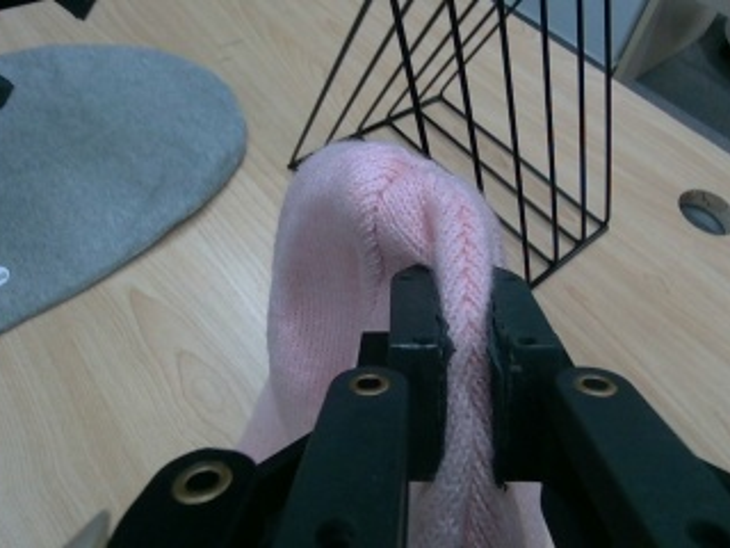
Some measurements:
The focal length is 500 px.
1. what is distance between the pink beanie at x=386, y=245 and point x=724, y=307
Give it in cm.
33.3 cm
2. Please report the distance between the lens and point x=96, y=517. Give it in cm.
24.9 cm
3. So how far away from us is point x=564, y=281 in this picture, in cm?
33.4 cm
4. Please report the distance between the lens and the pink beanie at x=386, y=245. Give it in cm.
10.8 cm
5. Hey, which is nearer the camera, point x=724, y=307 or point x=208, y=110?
point x=724, y=307
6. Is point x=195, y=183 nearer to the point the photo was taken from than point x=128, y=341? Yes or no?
no
